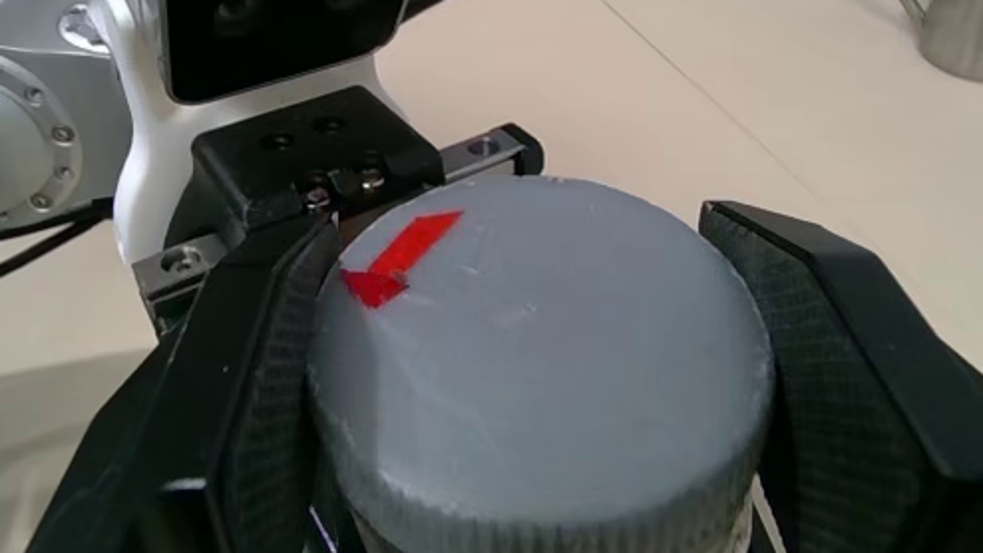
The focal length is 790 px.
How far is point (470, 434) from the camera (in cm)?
6.9
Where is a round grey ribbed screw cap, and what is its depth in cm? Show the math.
Position in the image: (534, 374)
Opposite edges: (311, 383), (771, 383)
Apparent size = 771 − 311 = 460 px
True size ≈ 4.4 cm
Depth = focal length × true size ÷ apparent size = 790 × 4.4 ÷ 460 = 7.6 cm
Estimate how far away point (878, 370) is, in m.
0.06
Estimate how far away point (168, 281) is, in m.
0.12
